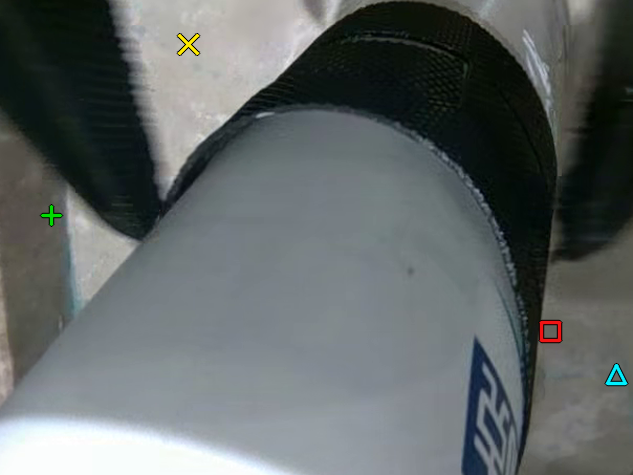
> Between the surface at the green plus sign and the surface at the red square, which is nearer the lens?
the surface at the red square
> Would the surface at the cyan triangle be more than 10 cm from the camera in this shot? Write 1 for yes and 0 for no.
1
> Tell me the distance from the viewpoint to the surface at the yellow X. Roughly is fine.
about 26 cm
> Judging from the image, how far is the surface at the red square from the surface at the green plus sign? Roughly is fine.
about 24 cm
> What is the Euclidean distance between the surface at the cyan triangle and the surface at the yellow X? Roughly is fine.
about 23 cm
